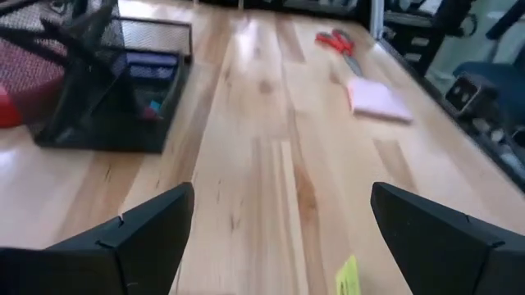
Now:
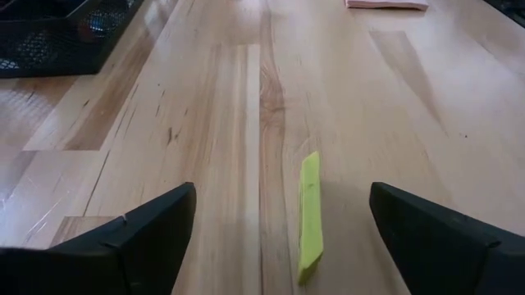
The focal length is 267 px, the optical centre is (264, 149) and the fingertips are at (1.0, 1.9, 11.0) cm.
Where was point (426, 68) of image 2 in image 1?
[415, 178]
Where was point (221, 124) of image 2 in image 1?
[271, 216]
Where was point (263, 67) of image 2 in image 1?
[296, 165]
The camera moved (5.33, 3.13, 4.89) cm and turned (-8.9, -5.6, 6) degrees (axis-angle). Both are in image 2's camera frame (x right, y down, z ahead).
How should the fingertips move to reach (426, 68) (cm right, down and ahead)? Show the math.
Match in image 1: (415, 178)
Lens distortion: small
Without the rotation = (415, 178) rotated by (8.9, 5.6, -6) degrees = (452, 119)
Shift in y = 119 - 68 = 51 px
Pixels from centre = 119 - 149 = -30 px
Depth = (focal length · move down - pixels from centre · move ahead) / shift = (267 · 3.13 - (-30) · 4.89) / 51 = (835.71 - (-146.7)) / 51 = 982.41 / 51 = 19.3 cm
Right of the camera ≈ 11.8 cm
Down from the camera ≈ -6.0 cm
From the fingertips = (right, down, depth) - fingertips = (11.8, -6.0, 19.3) - (1.0, 1.9, 11.0) = (10.8, -7.9, 8.3) cm
Between the fingers? no
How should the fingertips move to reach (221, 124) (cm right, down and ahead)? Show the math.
Match in image 1: (271, 216)
Lens distortion: small
Without the rotation = (271, 216) rotated by (8.9, 5.6, -6) degrees = (301, 171)
Shift in x = 301 - 221 = 80 px
Pixels from centre = 301 - 264 = 37 px
Depth = (focal length · move right - pixels from centre · move ahead) / shift = (267 · 5.33 - 37 · 4.89) / 80 = (1423.11 - 180.93) / 80 = 1242.18 / 80 = 15.5 cm
Right of the camera = (x - centre x) · depth / focal length = (221 - 264) · 15.5 / 267 = -2.5 cm
Down from the camera = (y - centre y) · depth / focal length = (124 - 149) · 15.5 / 267 = -1.5 cm
From the fingertips = (right, down, depth) - fingertips = (-2.5, -1.5, 15.5) - (1.0, 1.9, 11.0) = (-3.5, -3.4, 4.5) cm
Between the fingers? no
